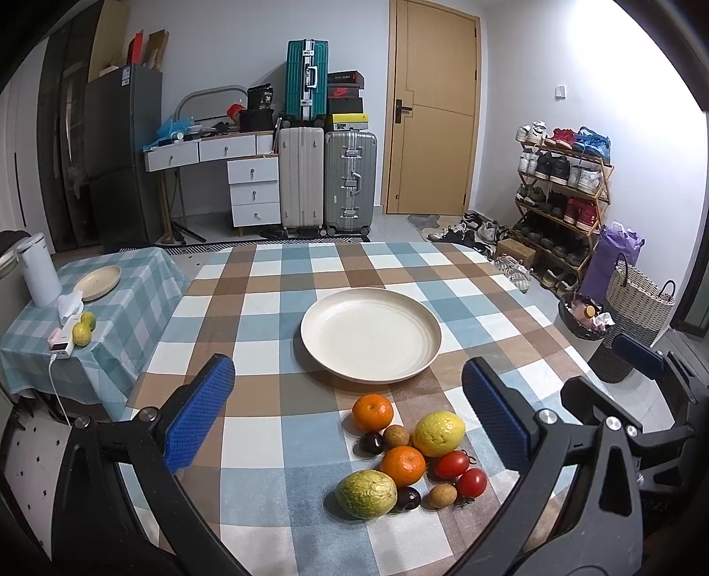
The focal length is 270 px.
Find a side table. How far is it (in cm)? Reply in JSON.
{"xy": [129, 284], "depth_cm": 73.5}
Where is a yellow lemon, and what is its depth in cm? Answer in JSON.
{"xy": [439, 432], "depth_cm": 23.6}
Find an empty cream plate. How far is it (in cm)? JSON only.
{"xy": [371, 334], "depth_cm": 44.6}
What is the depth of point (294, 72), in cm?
171.2
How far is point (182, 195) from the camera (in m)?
2.23
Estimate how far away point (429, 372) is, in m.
0.38
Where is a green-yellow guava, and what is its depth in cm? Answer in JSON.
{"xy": [366, 494], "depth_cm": 17.6}
